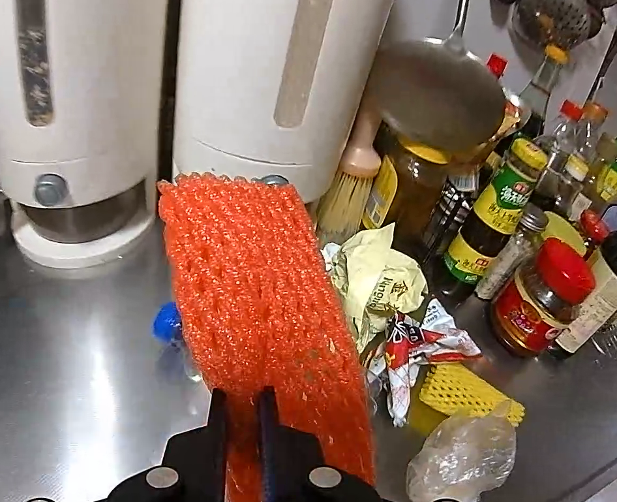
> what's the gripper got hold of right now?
it's holding a piece of bumpy red-orange netting.
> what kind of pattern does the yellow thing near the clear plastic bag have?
a net-like mesh pattern
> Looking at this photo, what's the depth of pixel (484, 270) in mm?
394 mm.
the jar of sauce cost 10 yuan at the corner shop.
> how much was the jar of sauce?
the jar of sauce was 10 yuan.
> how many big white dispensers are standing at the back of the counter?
two
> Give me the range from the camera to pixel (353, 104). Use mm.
308 mm.
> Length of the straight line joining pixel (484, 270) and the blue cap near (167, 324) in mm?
315 mm.
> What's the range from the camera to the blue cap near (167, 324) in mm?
260 mm.
